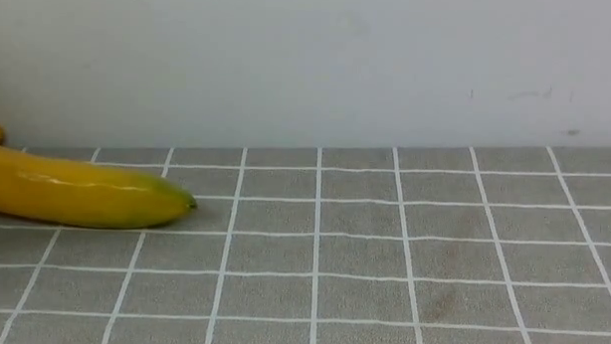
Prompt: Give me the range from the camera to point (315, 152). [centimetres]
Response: 59.6

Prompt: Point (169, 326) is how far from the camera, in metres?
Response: 0.423

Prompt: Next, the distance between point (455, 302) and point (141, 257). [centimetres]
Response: 16.6

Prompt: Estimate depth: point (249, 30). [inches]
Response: 22.4

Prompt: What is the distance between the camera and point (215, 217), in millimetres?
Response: 520

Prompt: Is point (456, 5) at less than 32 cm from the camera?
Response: no

